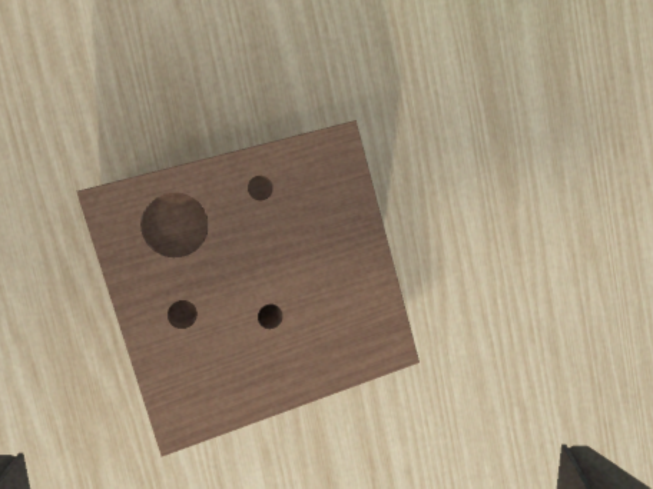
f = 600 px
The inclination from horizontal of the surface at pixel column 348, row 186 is 0 deg.
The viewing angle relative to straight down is 14 deg.
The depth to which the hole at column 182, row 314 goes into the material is 1.0 centimeters.
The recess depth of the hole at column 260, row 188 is 0.6 centimeters.
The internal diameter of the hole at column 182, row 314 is 1.0 centimeters.
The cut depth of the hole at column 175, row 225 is 0.9 centimeters.
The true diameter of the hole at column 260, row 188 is 0.9 centimeters.
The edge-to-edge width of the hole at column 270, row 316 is 0.9 centimeters.
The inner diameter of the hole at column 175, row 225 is 2.3 centimeters.
